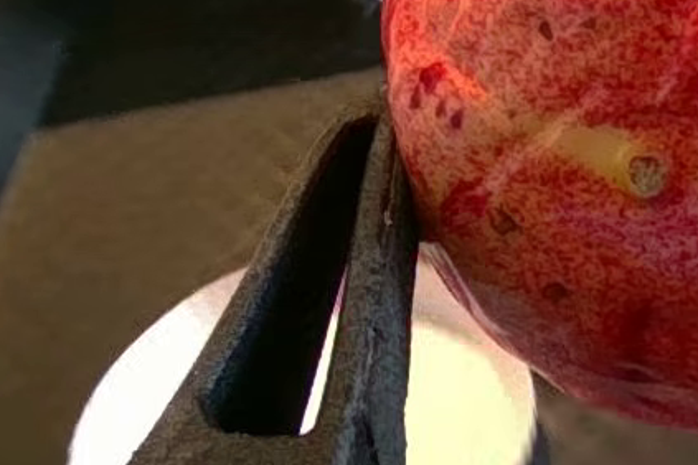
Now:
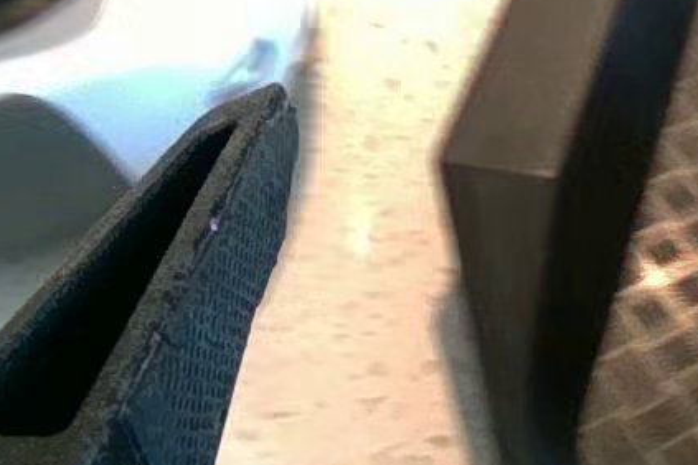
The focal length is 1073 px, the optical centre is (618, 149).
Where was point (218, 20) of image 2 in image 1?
out of view
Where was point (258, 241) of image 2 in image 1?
on the gripper
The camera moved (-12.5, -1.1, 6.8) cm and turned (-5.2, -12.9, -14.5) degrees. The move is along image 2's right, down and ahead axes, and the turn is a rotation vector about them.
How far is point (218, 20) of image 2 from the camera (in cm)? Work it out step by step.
In image 1: out of view, so can't triangulate
Depth ≈ 20.7 cm
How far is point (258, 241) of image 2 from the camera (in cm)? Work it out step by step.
In image 1: it moves with the camera, so can't triangulate
Depth ≈ 10.8 cm
